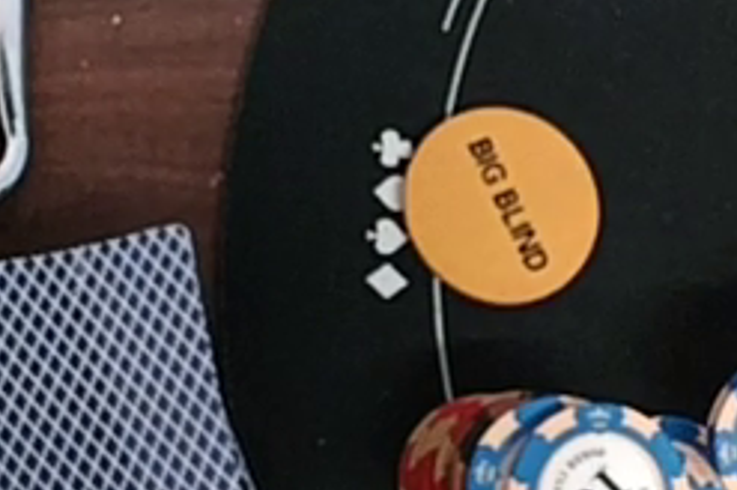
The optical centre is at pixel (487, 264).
What is the position of the orange disc marked BIG BLIND in inches, measured from the camera along the axes x right, y down, z forward?
0.1, -0.7, 9.5
